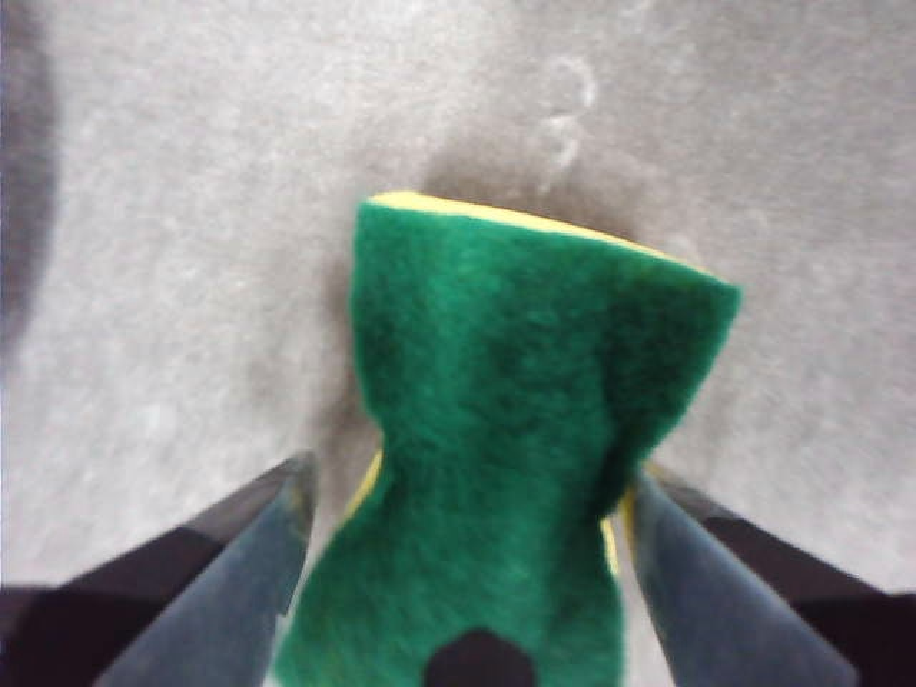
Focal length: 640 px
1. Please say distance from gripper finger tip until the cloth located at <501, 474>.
Looks like 21mm.
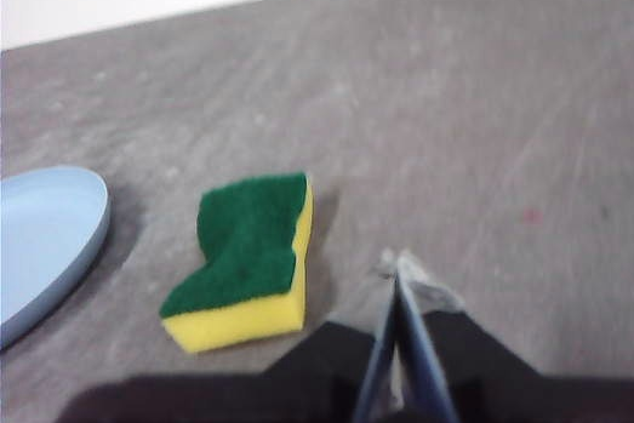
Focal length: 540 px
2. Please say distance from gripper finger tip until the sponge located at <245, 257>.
Looks like 168mm.
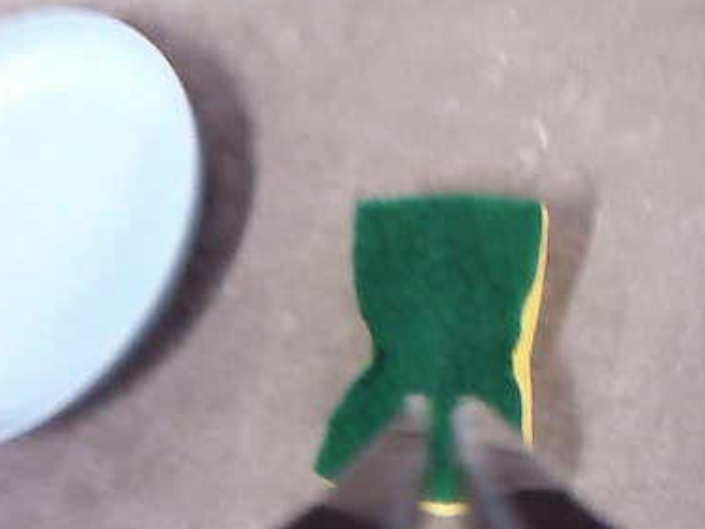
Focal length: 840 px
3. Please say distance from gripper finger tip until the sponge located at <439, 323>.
Looks like 140mm.
